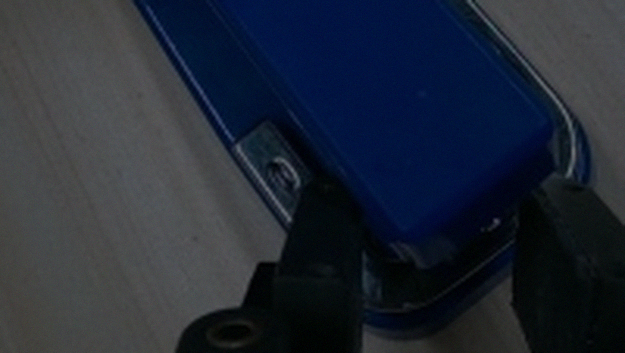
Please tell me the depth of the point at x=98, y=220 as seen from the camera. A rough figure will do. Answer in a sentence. The point at x=98, y=220 is at a depth of 0.15 m.
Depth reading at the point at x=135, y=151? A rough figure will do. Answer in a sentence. The point at x=135, y=151 appears at a camera distance of 0.15 m.
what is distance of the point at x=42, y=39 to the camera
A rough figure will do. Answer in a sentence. The camera sees the point at x=42, y=39 at a depth of 0.16 m.
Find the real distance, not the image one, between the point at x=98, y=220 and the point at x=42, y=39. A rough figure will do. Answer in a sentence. A straight line from the point at x=98, y=220 to the point at x=42, y=39 would be 0.05 m long.
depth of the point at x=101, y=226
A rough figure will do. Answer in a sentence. The point at x=101, y=226 lies at roughly 0.15 m from the camera.
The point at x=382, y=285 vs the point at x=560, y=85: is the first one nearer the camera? Yes.
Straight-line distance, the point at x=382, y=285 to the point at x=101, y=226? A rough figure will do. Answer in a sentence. The Euclidean distance from the point at x=382, y=285 to the point at x=101, y=226 measures 0.07 m.
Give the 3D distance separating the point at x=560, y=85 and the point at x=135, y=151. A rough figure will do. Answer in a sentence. A straight line from the point at x=560, y=85 to the point at x=135, y=151 would be 0.09 m long.
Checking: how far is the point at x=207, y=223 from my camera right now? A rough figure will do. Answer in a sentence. The camera sees the point at x=207, y=223 at a depth of 0.15 m.
